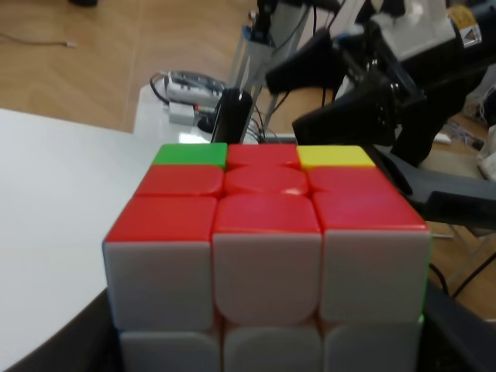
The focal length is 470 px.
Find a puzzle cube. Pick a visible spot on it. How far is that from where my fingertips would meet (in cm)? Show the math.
Where the fingertips would meet: at (264, 296), depth ≈ 12.0 cm
Puzzle cube: at (253, 349), depth ≈ 8.1 cm
Forward = object depth − fingertip depth = 8.1 − 12.0 = -3.9 cm
Right of the fingertips ≈ -0.3 cm
Down from the fingertips ≈ 0.0 cm
Distance = √(forward² + right² + down²) = √((-3.9)² + (-0.3)² + 0.0²) = 3.9 cm
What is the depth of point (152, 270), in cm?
7.5
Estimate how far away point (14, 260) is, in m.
0.453
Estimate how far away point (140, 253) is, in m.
0.074
